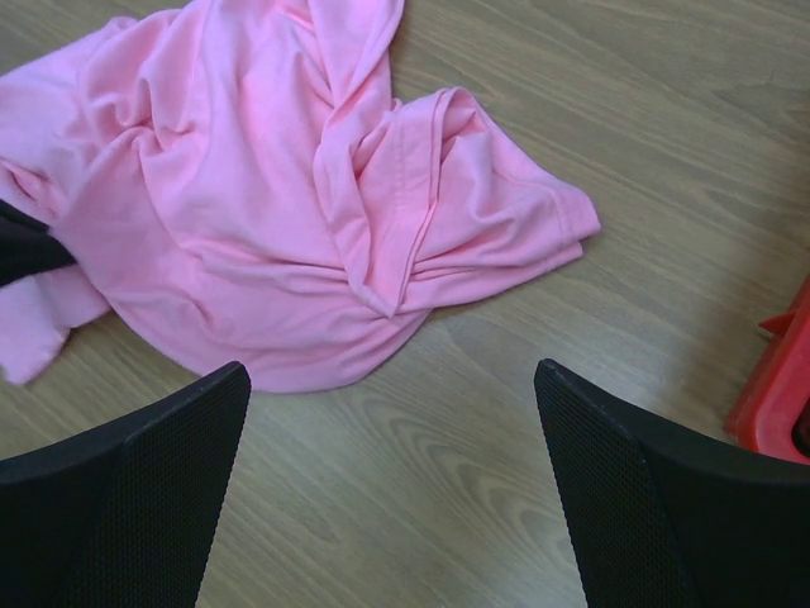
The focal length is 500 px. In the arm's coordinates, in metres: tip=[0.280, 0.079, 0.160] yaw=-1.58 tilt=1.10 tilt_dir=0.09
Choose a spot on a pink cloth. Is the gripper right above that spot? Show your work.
Pink cloth: at (274, 215)
Where the gripper would land: (447, 394)
Offset right in the image ≈ -0.103 m
Offset up in the image ≈ 0.111 m
Image right, in the arm's axes = (cos(yaw), sin(yaw)) = (cos(-1.58), sin(-1.58)) = (-0.009, -1.000)
Image up, in the arm's axes = (-sin(yaw), cos(yaw)) = (1.000, -0.009)
Move = offset right × image right + offset up × image up = -0.103 × (-0.009, -1.000) + 0.111 × (1.000, -0.009) = (0.112, 0.102) m
New position = tip + move = (0.280, 0.079) + (0.112, 0.102) = (0.392, 0.181) m
Length of the move = √(0.112² + 0.102²) = 0.151 m
Lined up (within 0.02 m)? 0.151 ≥ 0.02, so no
